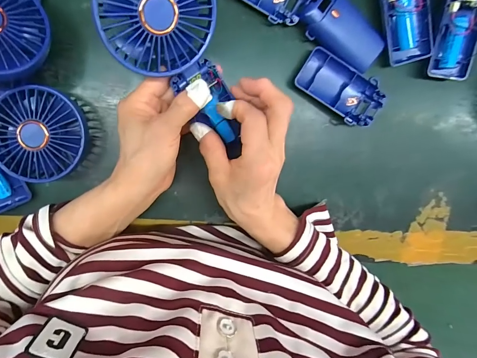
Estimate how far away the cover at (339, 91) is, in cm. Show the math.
Edge pixels: (303, 63), (377, 112)
Actual span ≈ 9.3 cm
Apparent span = √((377 - 303)² + (112 - 63)²) = 89 px
Focal length ≈ 290 px
Depth = focal length × actual span / apparent span = 290 × 9.3 / 89 = 30.3 cm
